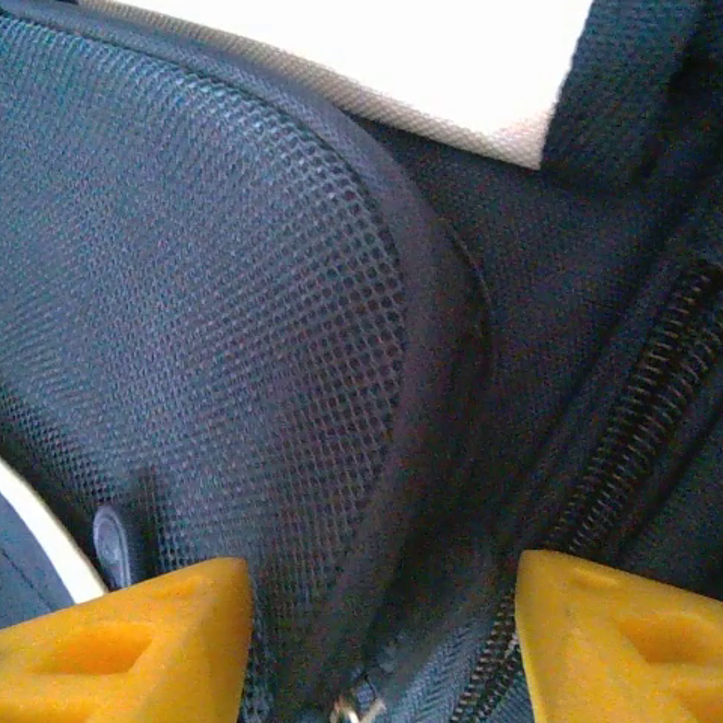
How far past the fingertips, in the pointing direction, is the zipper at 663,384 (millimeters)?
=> 5 mm.
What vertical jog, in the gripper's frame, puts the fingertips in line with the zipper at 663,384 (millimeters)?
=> Up 33 mm.
